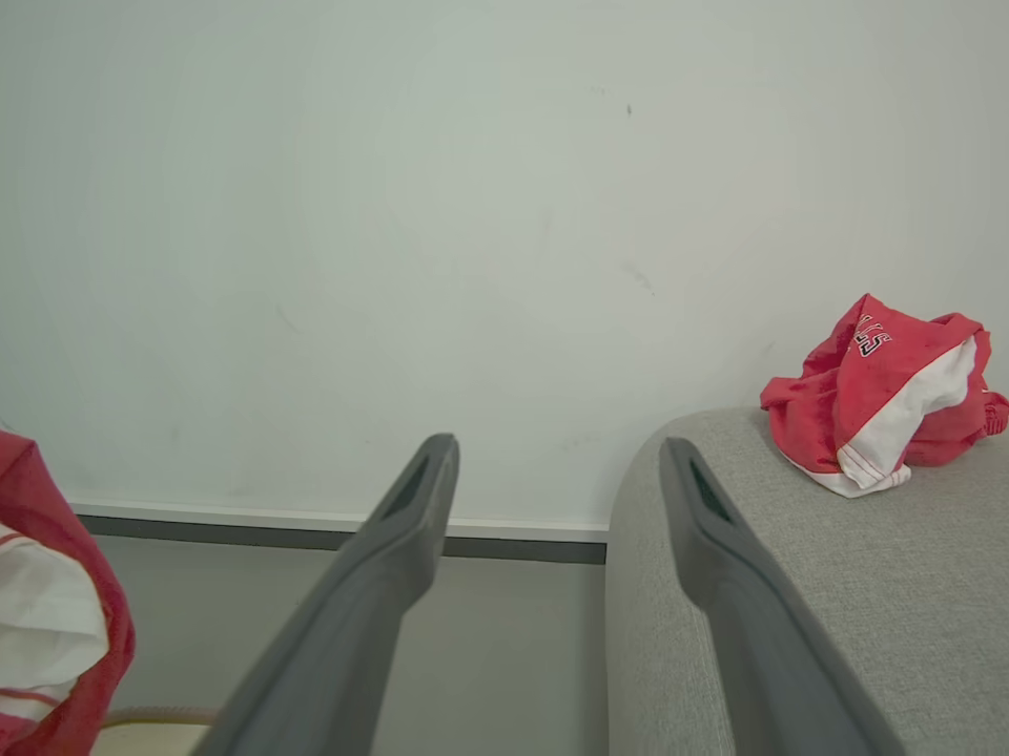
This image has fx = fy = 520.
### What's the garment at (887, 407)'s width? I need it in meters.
About 0.163 meters

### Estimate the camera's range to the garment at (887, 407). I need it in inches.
About 12.8 inches

